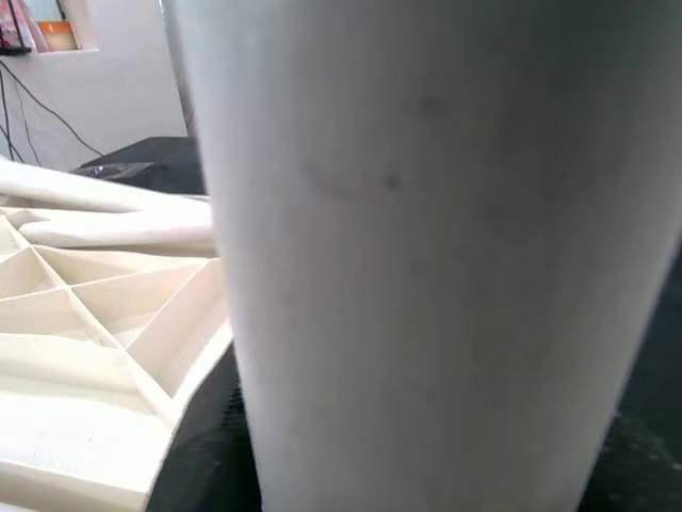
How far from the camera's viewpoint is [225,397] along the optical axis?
6.5cm

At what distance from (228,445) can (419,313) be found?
3.4 cm

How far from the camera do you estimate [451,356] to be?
1.91 inches

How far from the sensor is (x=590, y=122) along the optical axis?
3.9 centimetres

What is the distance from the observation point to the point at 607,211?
43 millimetres

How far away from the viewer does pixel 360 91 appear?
1.55 inches

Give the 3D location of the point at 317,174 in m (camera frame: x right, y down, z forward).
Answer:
(-0.002, -0.008, 0.043)

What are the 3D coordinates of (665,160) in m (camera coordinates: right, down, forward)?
(0.032, -0.009, 0.043)

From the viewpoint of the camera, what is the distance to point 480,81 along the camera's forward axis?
3.8 cm

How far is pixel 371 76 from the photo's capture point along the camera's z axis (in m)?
0.039

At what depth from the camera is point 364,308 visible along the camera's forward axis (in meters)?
0.048

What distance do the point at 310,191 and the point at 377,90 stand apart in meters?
0.012

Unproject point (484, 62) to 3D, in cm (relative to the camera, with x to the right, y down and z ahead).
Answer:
(1.2, -1.6, 3.7)

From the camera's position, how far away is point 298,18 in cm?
3.8

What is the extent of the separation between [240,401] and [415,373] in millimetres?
29

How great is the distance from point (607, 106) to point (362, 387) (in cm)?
3.9

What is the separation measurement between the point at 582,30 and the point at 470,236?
0.020 m
